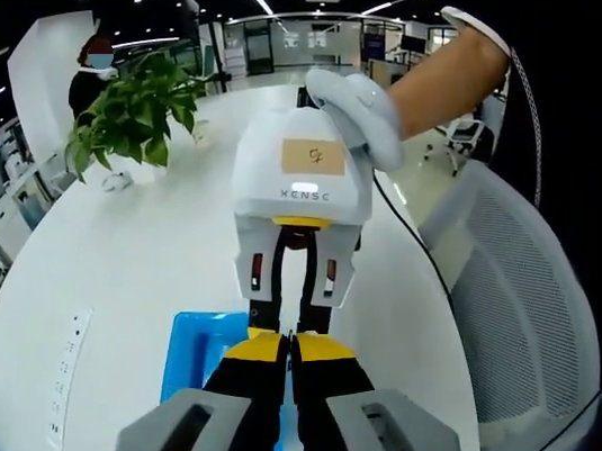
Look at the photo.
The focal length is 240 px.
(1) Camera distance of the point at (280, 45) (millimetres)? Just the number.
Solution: 4713
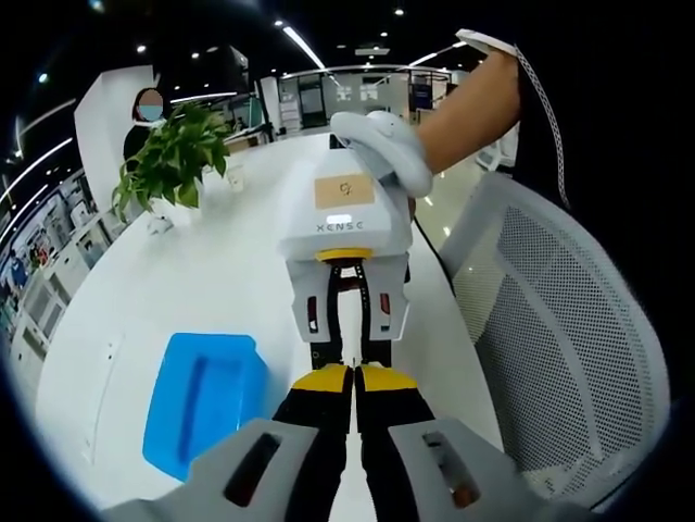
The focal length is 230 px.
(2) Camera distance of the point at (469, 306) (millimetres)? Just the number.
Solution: 312
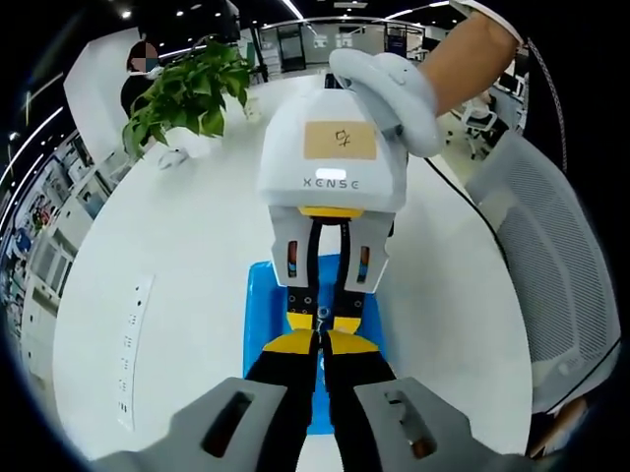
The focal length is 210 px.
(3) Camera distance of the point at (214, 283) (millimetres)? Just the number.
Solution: 257
